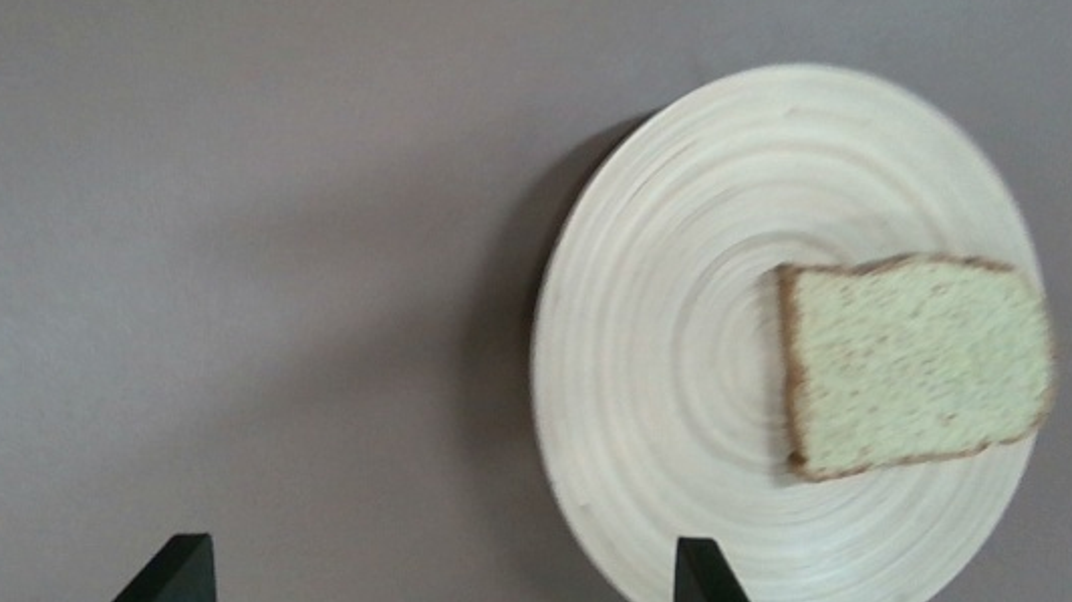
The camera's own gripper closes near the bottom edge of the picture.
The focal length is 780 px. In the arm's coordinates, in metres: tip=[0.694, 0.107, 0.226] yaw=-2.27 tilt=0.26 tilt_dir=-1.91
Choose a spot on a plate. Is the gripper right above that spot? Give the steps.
Plate: pixel (784, 164)
Spot straight below the gripper: (362, 419)
Gap right in the picture ≈ 0.222 m
Gap up in the picture ≈ 0.125 m
Picture right, in the arm's axes = (cos(yaw), sin(yaw)) = (cos(-2.27), sin(-2.27)) = (-0.644, -0.765)
Picture up, in the arm's axes = (-sin(yaw), cos(yaw)) = (0.765, -0.644)
Move = gap right · picture right + gap up · picture up = 0.222 · (-0.644, -0.765) + 0.125 · (0.765, -0.644) = (-0.047, -0.250) m
Goal = tip + move = (0.694, 0.107) + (-0.047, -0.250) = (0.647, -0.143) m
Distance to move = √((-0.047)² + (-0.250)²) = 0.254 m
Lined up (within 0.02 m)? 0.254 ≥ 0.02, so no
